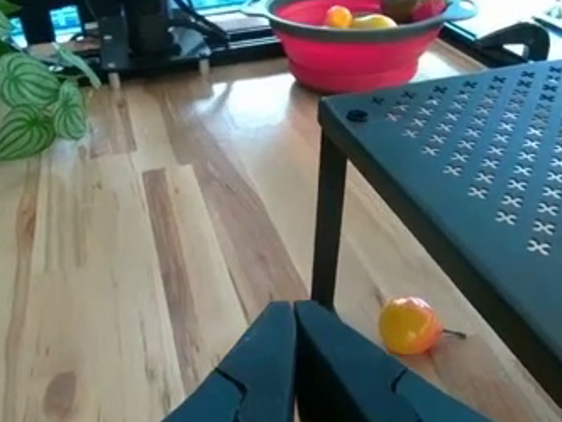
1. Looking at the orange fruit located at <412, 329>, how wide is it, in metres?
0.032 m
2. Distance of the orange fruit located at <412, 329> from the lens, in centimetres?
29.2 cm
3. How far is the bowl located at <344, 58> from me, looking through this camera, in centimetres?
53.6 cm
